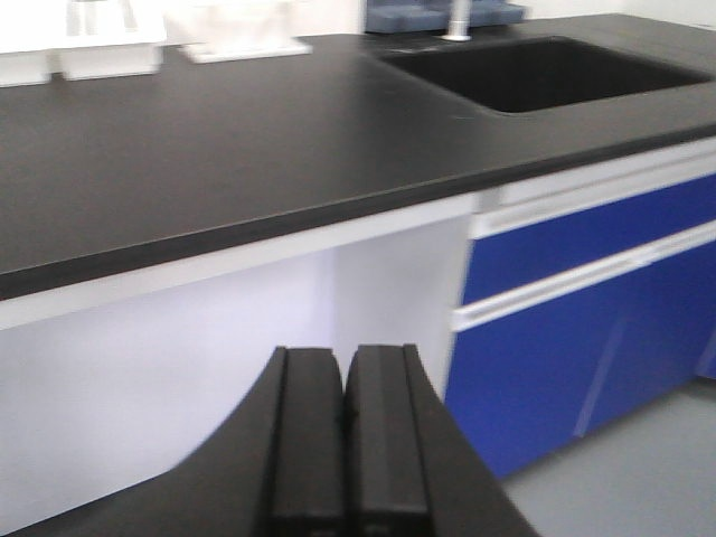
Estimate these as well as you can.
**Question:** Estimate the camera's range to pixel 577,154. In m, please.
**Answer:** About 0.650 metres.

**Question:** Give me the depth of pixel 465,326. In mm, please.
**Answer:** About 736 millimetres.

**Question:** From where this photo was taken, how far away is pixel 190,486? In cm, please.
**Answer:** About 7.4 centimetres.

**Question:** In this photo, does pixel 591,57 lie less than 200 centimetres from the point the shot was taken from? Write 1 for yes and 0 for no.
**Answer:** 1

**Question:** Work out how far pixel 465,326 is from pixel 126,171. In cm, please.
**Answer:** About 45.8 centimetres.

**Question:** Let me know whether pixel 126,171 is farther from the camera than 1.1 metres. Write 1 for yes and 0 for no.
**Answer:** 0

